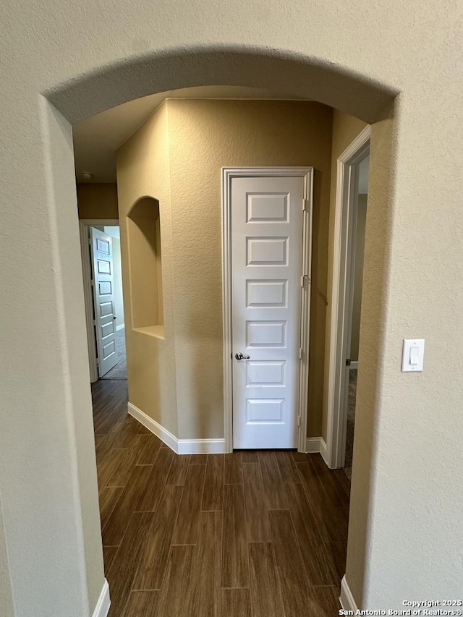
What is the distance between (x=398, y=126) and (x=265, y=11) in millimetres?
547

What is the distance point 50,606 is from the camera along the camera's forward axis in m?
1.06

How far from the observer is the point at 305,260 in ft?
6.82

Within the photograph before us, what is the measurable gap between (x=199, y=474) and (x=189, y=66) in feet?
7.81

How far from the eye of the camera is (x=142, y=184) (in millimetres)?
2371

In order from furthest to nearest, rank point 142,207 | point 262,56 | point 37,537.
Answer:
1. point 142,207
2. point 37,537
3. point 262,56

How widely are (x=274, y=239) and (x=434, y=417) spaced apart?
147cm

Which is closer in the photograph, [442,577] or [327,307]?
[442,577]

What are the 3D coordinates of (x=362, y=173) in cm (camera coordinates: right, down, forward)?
(158, -163, 325)

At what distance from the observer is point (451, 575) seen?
3.58 ft

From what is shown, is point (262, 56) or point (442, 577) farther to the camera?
point (442, 577)

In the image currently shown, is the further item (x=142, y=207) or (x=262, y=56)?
(x=142, y=207)

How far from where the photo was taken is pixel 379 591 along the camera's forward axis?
107 cm

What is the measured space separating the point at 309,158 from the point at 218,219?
2.66 feet

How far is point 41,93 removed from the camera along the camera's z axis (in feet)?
2.84

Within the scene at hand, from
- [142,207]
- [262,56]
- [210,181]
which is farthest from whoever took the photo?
[142,207]

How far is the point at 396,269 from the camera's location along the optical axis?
3.07ft

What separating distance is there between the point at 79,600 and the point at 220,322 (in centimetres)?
159

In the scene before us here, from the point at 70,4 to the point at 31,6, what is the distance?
12cm

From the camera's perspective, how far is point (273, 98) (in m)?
1.94

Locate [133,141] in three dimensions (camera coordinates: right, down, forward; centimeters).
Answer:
(-88, -150, 243)

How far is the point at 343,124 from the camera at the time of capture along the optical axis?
1834 millimetres

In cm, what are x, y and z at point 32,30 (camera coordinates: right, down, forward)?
(-62, -86, 84)
